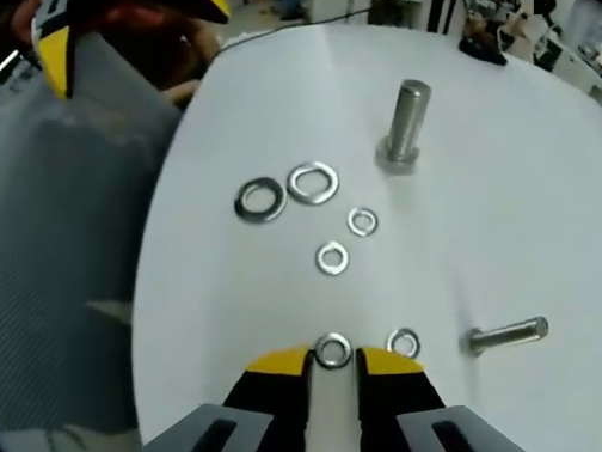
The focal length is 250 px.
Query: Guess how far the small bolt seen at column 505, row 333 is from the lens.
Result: ~7.8 centimeters
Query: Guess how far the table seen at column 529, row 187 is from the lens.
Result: ~15.7 centimeters
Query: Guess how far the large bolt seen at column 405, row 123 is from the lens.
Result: ~13.9 centimeters
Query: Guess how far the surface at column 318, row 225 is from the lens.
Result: ~15.7 centimeters
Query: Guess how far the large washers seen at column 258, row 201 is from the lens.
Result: ~17.0 centimeters
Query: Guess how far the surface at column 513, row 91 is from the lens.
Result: ~24.5 centimeters
